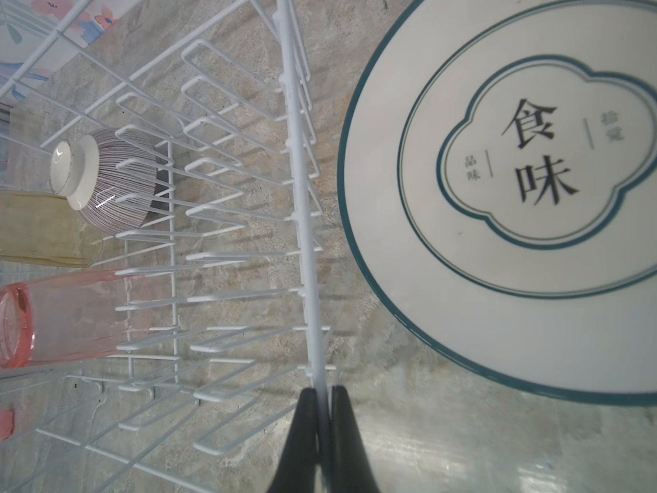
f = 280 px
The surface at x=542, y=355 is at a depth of 12.2 centimeters.
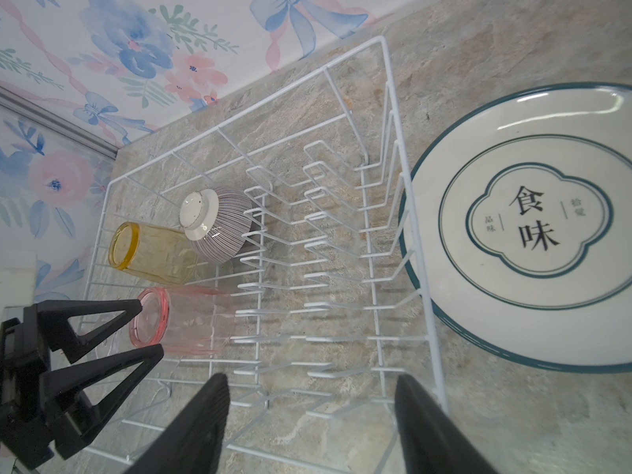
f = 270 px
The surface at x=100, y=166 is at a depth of 75.9 centimeters.
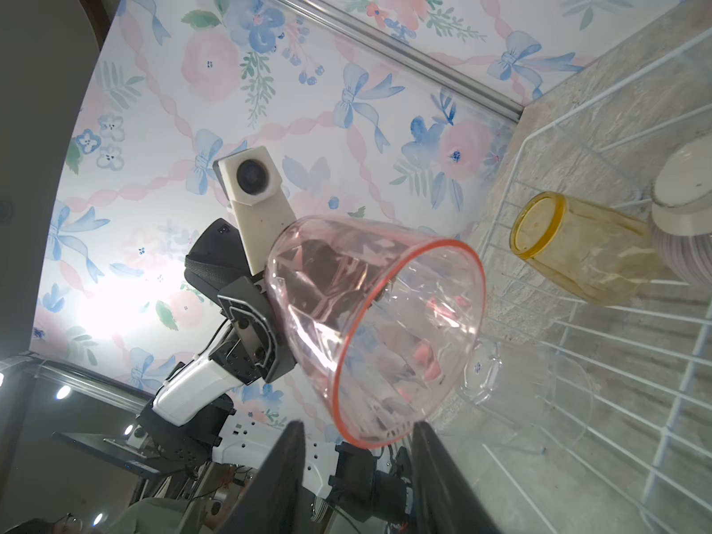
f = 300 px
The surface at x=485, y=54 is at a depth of 61.2 centimeters.
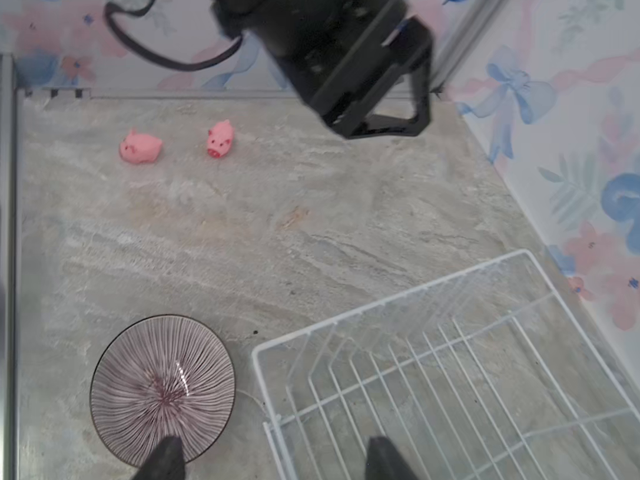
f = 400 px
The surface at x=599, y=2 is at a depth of 58.8 centimeters.
